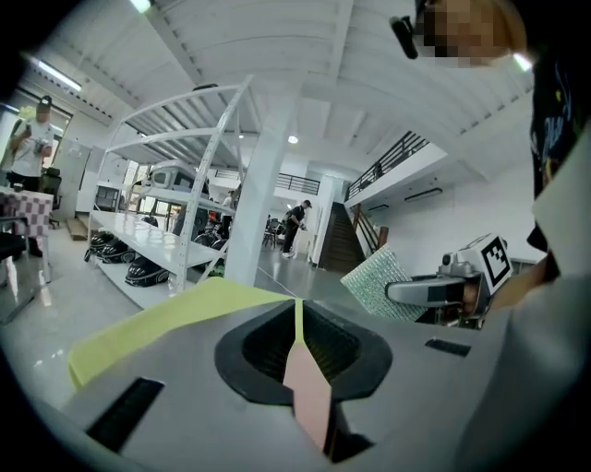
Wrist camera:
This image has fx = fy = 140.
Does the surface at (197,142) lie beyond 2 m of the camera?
no

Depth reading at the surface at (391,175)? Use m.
2.96 m

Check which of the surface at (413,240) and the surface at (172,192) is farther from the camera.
the surface at (413,240)

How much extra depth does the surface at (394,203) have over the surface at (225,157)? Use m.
3.17 m

